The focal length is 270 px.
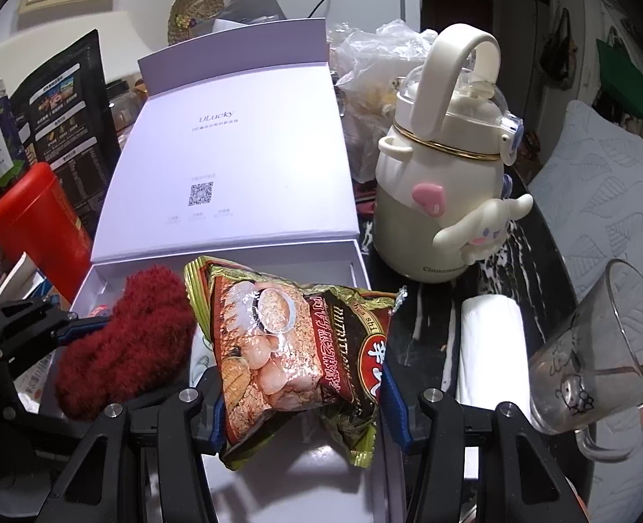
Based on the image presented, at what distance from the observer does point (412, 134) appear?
143 mm

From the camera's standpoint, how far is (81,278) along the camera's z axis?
208 mm

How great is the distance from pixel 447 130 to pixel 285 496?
0.227 metres

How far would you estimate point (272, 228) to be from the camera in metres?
0.174

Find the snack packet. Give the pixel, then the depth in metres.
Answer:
(290, 347), 0.078 metres

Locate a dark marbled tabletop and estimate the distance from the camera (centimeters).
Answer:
[421, 317], 19.6 centimeters

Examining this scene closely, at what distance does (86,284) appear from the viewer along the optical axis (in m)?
0.158

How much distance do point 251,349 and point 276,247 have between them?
0.342ft

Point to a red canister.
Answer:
[37,230]

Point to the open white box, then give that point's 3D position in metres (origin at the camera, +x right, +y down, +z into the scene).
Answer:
(362, 273), at (0.025, 0.007, 0.159)

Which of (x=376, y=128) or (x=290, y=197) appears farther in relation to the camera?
(x=376, y=128)

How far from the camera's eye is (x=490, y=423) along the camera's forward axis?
63 mm

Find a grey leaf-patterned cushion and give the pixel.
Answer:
(600, 200)

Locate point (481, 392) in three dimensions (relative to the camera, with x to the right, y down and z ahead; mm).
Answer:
(99, 79, 130)

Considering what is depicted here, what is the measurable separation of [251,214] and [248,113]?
108mm

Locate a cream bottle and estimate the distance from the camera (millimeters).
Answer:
(440,200), 145 millimeters

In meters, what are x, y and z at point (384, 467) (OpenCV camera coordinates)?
(0.032, 0.101, 0.102)

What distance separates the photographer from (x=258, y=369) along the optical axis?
2.86 inches

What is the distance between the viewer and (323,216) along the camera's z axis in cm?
17.7

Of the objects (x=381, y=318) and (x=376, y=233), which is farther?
(x=376, y=233)

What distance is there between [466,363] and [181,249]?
21.0 cm

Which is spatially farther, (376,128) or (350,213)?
(376,128)

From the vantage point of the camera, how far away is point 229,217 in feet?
0.582
